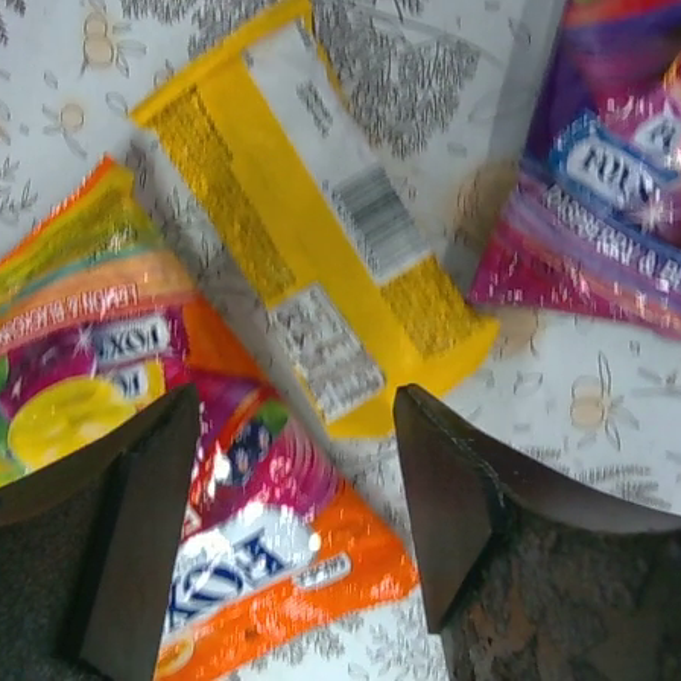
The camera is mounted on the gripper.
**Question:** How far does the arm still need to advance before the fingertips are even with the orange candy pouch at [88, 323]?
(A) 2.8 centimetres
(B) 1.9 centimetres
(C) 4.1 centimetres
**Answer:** (C) 4.1 centimetres

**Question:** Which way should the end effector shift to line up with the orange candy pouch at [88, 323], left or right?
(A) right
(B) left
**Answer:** (B) left

